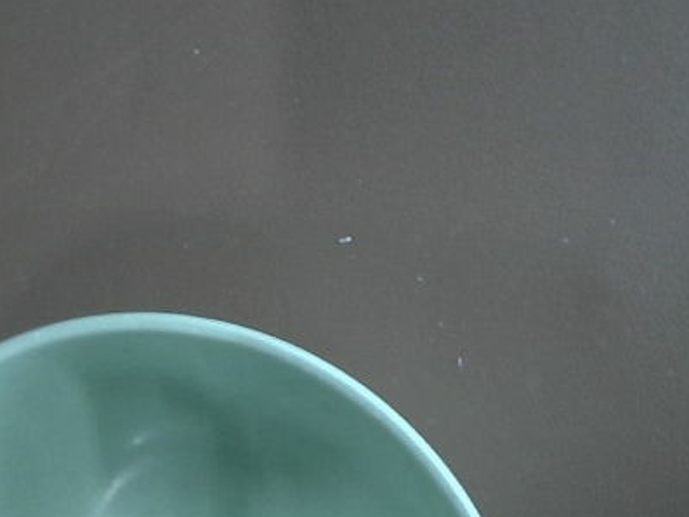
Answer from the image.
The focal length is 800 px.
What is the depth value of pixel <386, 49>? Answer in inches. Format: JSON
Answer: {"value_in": 8}
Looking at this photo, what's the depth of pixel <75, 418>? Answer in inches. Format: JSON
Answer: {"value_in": 7}
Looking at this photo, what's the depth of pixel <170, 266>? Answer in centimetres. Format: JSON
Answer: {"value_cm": 20}
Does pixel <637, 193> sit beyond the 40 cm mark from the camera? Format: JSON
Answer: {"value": false}
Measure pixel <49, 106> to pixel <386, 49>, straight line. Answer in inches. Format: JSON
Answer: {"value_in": 3}
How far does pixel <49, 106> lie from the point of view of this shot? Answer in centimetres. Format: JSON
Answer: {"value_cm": 20}
